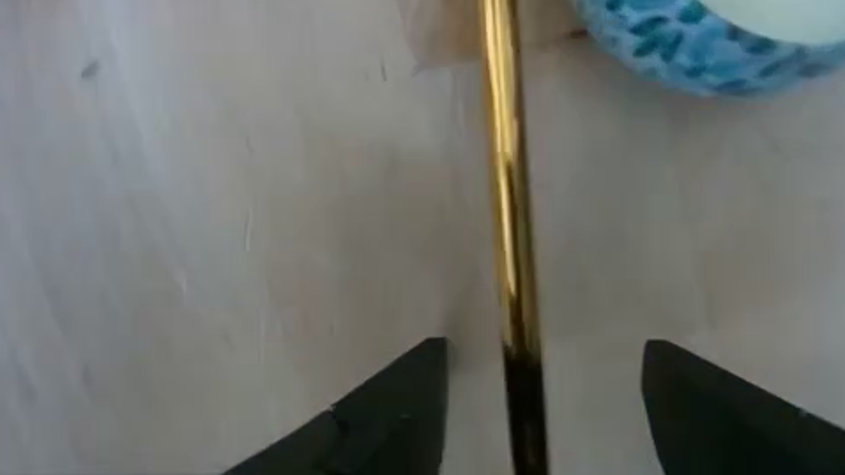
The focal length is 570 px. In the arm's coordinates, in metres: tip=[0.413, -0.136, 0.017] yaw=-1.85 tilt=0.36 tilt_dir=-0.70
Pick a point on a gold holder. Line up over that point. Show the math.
Gold holder: pixel (513, 154)
Going straight down, the gripper lands at: (543, 357)
Gap right in the image: about -0.009 m
Gap up in the image: about 0.038 m
Image right, in the arm's axes = (cos(yaw), sin(yaw)) = (cos(-1.85), sin(-1.85)) = (-0.276, -0.961)
Image up, in the arm's axes = (-sin(yaw), cos(yaw)) = (0.961, -0.276)
Move = gap right * image right + gap up * image up = -0.009 * (-0.276, -0.961) + 0.038 * (0.961, -0.276) = (0.039, -0.002) m
New position = tip + move = (0.413, -0.136) + (0.039, -0.002) = (0.452, -0.138) m
Distance to move = sqrt(0.039^2 + (-0.002)^2) = 0.039 m
Already lined up (within 0.02 m)? 0.039 >= 0.02, so no
